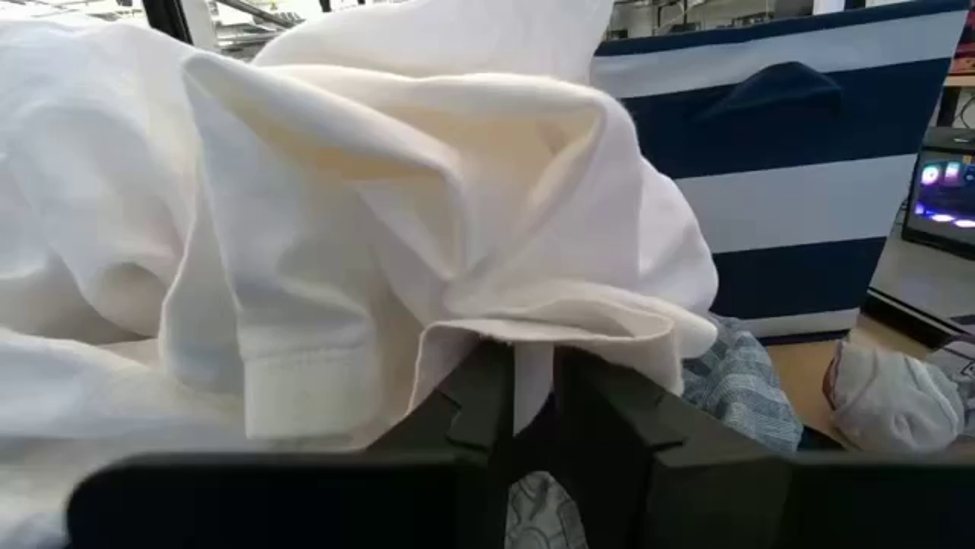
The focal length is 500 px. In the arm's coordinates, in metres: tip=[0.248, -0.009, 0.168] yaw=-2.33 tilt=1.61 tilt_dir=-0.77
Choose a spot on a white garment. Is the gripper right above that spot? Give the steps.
White garment: pixel (413, 200)
Going straight down, the gripper lands at: (536, 357)
Error right in the picture ≈ -0.023 m
Error up in the picture ≈ 0.005 m
Picture right, in the arm's axes = (cos(yaw), sin(yaw)) = (cos(-2.33), sin(-2.33)) = (-0.688, -0.725)
Picture up, in the arm's axes = (-sin(yaw), cos(yaw)) = (0.725, -0.688)
Move = error right * picture right + error up * picture up = -0.023 * (-0.688, -0.725) + 0.005 * (0.725, -0.688) = (0.019, 0.013) m
Goal = tip + move = (0.248, -0.009) + (0.019, 0.013) = (0.267, 0.004) m
Distance to move = sqrt(0.019^2 + 0.013^2) = 0.023 m
Lined up (within 0.02 m)? 0.023 >= 0.02, so no
